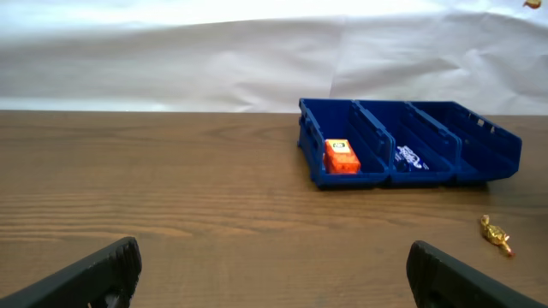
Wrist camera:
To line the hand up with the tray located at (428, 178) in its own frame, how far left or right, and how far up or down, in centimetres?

right: 21.3 centimetres / down: 13.4 centimetres

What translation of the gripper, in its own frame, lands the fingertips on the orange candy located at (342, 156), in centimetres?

right: 8.7 centimetres / down: 10.6 centimetres / forward: 29.1 centimetres

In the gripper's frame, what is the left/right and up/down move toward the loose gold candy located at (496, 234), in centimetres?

right: 26.1 centimetres / down: 15.9 centimetres

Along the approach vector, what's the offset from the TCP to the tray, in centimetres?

28.4 centimetres

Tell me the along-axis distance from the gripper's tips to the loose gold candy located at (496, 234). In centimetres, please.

19.8 centimetres

